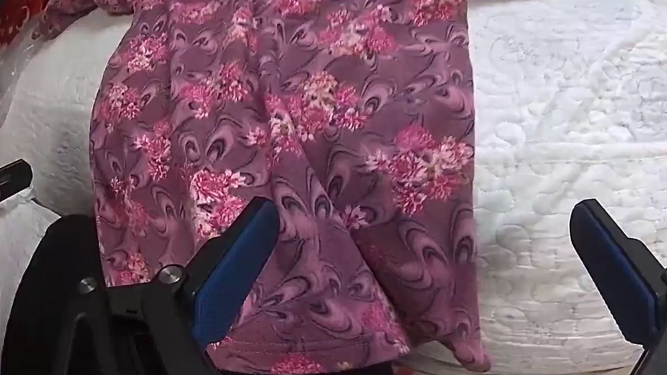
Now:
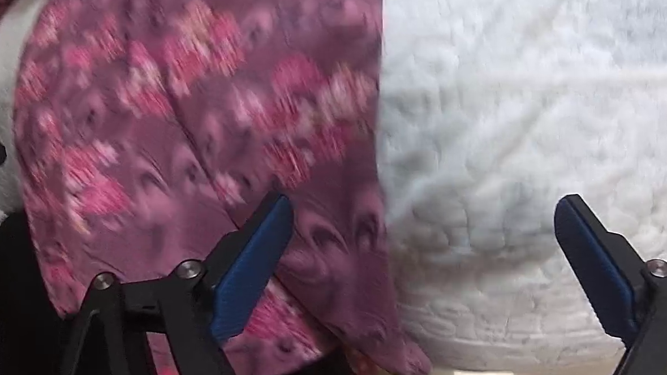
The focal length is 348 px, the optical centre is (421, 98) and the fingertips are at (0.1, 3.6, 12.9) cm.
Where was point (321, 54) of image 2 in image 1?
[431, 125]
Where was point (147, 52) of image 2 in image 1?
[279, 104]
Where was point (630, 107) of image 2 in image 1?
[641, 170]
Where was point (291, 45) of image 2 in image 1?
[409, 118]
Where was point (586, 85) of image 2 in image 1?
[611, 156]
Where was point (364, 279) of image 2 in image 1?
[460, 284]
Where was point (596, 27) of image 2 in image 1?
[619, 115]
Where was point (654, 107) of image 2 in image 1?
[659, 170]
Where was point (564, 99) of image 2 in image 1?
[596, 165]
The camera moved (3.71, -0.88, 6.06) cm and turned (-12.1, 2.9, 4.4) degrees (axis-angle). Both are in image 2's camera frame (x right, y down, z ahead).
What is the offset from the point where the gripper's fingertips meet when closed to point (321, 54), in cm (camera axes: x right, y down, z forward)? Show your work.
Same point in image 1: (431, 125)
Lens distortion: small
Without the rotation = (431, 125) rotated by (12.1, -2.9, -4.4) degrees = (413, 51)
Disparity in x = 413 - 321 = 92 px
Pixels from centre = 413 - 421 = -8 px
Depth = (focal length * move right - pixels from centre * move ahead) / disparity = (348 * 3.71 - (-8) * 6.06) / 92 = (1291.08 - (-48.48)) / 92 = 1339.56 / 92 = 14.6 cm
Right of the camera = (x - centre x) * depth / focal length = (321 - 421) * 14.6 / 348 = -4.2 cm
Down from the camera = (y - centre y) * depth / focal length = (54 - 98) * 14.6 / 348 = -1.8 cm
From the fingertips = (right, down, depth) - fingertips = (-4.2, -1.8, 14.6) - (0.1, 3.6, 12.9) = (-4.3, -5.4, 1.7) cm
If I closed now, would that point be between the fingertips? no
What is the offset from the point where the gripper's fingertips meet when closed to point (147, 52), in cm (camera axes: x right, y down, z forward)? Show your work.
Same point in image 1: (279, 104)
Lens distortion: too large to triangulate
Estimated depth: about 13.5 cm
Right of the camera: about -13.9 cm
Down from the camera: about -2.3 cm
From the fingertips = (right, down, depth) - fingertips = (-13.9, -2.3, 13.5) - (0.1, 3.6, 12.9) = (-14.0, -5.9, 0.6) cm
If I closed now, would that point be between the fingertips? no
